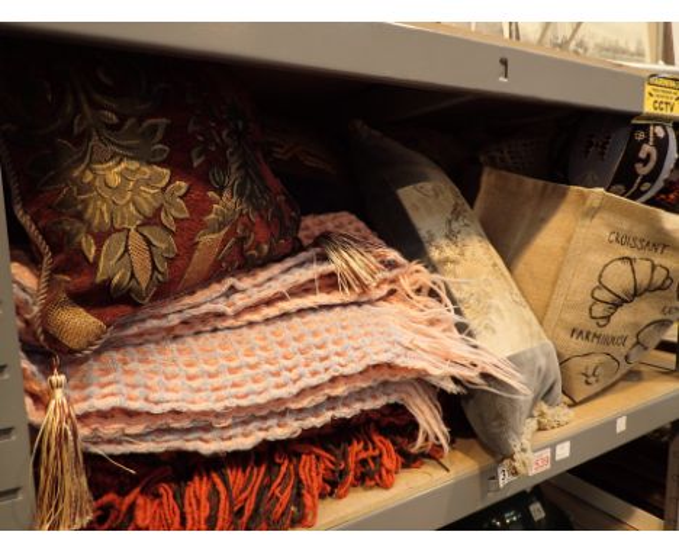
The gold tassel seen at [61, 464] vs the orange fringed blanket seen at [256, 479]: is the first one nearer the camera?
Yep
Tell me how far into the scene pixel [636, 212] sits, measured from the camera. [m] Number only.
0.766
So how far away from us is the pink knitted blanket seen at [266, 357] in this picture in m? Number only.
0.588
